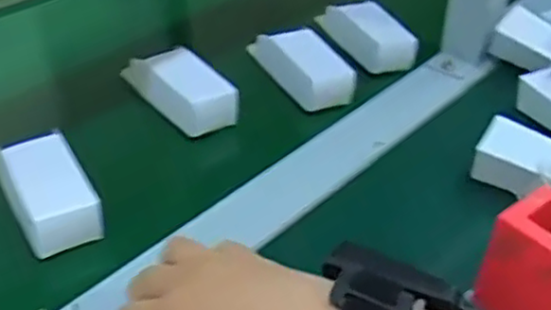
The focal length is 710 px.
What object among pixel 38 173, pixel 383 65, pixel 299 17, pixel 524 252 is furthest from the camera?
pixel 299 17

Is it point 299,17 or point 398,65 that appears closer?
point 398,65

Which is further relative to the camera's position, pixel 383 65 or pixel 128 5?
pixel 128 5

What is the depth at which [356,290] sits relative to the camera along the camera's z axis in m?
0.312

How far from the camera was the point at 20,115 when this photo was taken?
85.3 centimetres

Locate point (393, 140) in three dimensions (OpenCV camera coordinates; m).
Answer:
(0.095, -0.012, 0.567)

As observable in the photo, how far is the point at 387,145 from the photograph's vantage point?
564 millimetres

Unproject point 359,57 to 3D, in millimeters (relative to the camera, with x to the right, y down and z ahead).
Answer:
(81, -95, 686)

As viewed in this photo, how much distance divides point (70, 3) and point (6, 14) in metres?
0.073

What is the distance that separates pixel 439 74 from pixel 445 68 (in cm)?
1.2

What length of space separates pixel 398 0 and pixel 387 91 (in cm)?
11.4

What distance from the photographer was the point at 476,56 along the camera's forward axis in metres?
0.668

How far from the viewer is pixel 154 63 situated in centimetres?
62.0

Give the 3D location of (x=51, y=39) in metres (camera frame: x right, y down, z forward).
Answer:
(-0.265, -0.137, 0.854)

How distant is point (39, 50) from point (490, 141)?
56.6cm

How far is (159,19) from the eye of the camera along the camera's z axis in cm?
89.4

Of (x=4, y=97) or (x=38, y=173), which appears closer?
(x=38, y=173)

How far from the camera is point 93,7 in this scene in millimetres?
855

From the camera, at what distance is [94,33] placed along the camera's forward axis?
2.822ft

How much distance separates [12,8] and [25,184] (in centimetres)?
41.7

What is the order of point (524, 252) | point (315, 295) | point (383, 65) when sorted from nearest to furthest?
point (315, 295), point (524, 252), point (383, 65)

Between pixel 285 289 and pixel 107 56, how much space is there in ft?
1.992

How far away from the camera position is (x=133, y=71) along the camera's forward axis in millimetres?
637
